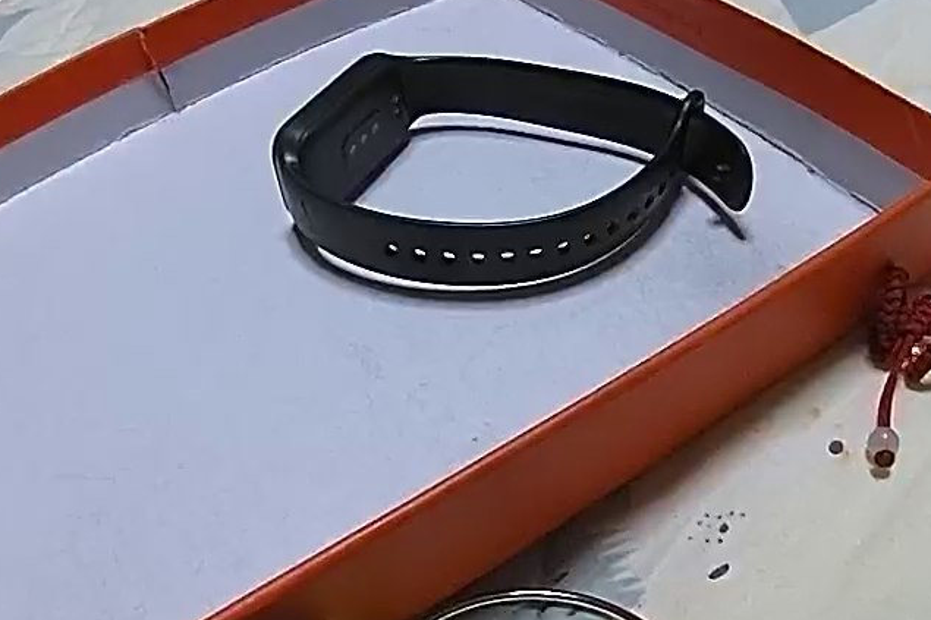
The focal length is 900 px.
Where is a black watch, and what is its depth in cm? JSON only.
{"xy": [346, 135], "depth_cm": 19.3}
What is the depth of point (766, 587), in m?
0.136
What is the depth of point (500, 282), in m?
0.178
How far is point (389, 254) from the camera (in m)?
0.176
